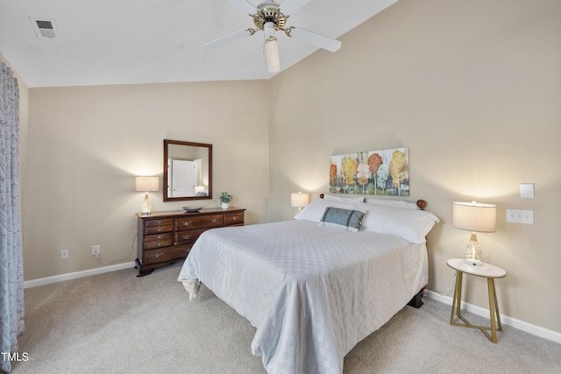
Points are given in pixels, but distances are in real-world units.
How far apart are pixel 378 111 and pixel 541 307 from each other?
245 cm

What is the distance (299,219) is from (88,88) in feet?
10.9

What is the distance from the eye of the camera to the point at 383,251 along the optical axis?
6.33 ft

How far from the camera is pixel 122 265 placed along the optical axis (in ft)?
11.3

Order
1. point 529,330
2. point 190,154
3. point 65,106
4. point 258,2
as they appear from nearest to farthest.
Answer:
point 529,330, point 258,2, point 65,106, point 190,154

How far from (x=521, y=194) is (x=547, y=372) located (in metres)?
1.31

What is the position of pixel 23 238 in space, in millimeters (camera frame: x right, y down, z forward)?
(-3037, 610, 2814)

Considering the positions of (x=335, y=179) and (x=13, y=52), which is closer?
(x=13, y=52)

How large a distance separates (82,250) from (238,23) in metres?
3.48

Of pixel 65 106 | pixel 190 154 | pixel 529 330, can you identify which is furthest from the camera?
pixel 190 154

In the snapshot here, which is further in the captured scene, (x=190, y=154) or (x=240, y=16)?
(x=190, y=154)

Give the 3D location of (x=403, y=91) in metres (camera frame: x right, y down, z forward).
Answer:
(1.47, -1.14, 2.85)

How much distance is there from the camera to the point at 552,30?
1.92 m

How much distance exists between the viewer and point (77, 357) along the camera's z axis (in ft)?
5.60

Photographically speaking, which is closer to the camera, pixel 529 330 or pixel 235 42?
pixel 529 330

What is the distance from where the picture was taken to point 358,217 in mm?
2646

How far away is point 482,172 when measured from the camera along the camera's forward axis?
228cm

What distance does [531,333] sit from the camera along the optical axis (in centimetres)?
201

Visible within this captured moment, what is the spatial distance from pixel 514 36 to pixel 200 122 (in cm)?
397

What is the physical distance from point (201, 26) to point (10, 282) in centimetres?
264

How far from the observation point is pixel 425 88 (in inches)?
105

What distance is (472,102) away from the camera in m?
2.33

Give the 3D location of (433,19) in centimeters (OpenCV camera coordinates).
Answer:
(166, -182, 259)
